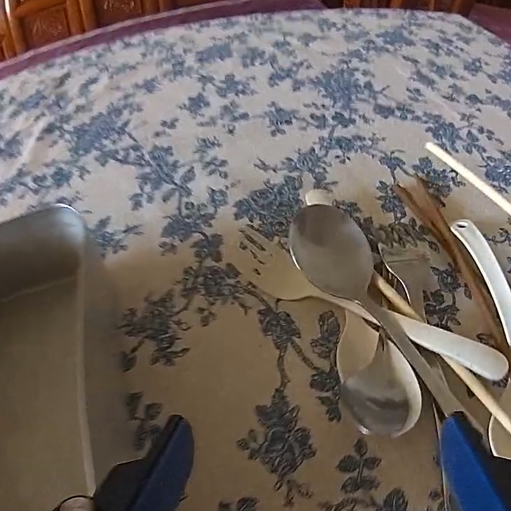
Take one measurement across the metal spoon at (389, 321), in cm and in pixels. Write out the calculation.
Actual size ≈ 12.4 cm
Edge pixels: (299, 211), (462, 410)
Size in pixels = √((462 − 299)² + (410 − 211)²) = 257 px
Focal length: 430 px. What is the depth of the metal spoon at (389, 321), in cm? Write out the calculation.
Depth = focal length × actual size ÷ size in pixels = 430 × 12.4 ÷ 257 = 20.7 cm
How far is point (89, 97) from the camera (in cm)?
37.2
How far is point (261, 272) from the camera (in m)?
0.23
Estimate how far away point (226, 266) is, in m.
0.23
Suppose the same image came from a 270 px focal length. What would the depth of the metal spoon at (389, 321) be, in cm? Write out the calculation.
Depth = focal length × actual size ÷ size in pixels = 270 × 12.4 ÷ 257 = 13.0 cm
